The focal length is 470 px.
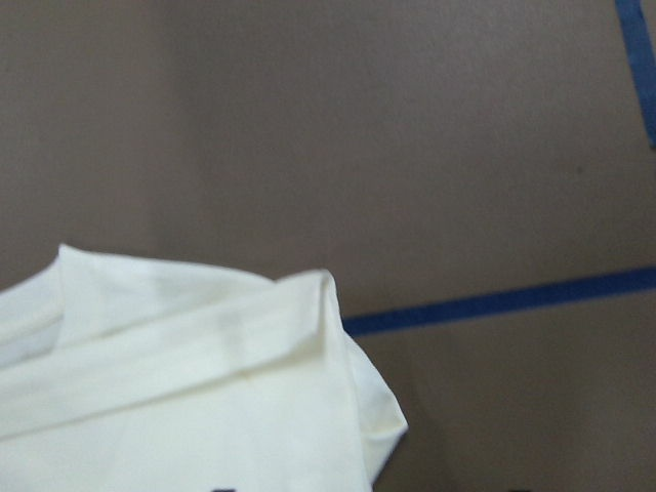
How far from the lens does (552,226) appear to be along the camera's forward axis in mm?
209

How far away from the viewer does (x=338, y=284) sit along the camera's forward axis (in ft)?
0.75

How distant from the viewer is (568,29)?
210 mm

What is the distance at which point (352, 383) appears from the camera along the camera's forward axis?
22.2 cm

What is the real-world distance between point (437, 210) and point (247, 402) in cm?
13.1

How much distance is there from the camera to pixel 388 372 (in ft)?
0.73

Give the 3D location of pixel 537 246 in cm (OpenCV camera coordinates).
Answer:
(9.2, 0.1, 21.0)

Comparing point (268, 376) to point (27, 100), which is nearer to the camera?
point (268, 376)

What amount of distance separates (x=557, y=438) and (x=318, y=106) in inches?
7.40

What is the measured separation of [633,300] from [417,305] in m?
0.09

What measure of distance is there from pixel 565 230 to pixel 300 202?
12.2cm

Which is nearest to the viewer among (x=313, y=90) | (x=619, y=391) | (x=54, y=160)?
(x=619, y=391)

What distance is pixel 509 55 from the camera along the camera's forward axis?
0.706 ft

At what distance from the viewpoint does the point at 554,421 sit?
207 mm

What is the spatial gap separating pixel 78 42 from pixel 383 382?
0.25 metres

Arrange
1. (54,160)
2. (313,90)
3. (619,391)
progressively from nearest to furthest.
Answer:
(619,391) < (313,90) < (54,160)

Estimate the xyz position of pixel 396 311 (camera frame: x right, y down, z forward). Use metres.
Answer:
(0.032, 0.031, 0.223)

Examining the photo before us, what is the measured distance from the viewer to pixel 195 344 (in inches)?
9.42

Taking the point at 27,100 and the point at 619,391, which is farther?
the point at 27,100

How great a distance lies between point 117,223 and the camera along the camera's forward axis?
0.26 m

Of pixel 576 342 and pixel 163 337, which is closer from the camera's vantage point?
pixel 576 342

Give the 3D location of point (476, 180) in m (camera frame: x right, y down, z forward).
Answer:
(0.067, -0.029, 0.217)

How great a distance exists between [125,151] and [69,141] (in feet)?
0.12
